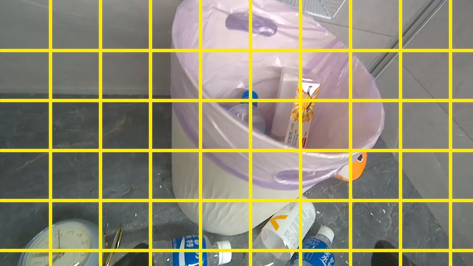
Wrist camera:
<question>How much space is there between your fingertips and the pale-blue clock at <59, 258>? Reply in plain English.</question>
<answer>The gap between the jaw tips and the pale-blue clock at <59, 258> is about 33.2 centimetres.</answer>
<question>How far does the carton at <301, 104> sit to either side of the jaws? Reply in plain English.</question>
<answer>Measured left/right from the fingertips, the carton at <301, 104> sits 6.4 centimetres right.</answer>
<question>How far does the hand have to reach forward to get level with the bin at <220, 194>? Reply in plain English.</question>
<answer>The remaining forward travel before the fingers are even with the bin at <220, 194> is 15.0 centimetres.</answer>
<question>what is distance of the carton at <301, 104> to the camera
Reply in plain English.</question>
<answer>From where the picture was taken, the carton at <301, 104> is about 35.4 centimetres away.</answer>
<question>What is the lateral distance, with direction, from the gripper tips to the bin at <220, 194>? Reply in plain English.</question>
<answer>Seen from the wrist camera, the bin at <220, 194> is offset from the fingertips by 4.9 centimetres left.</answer>
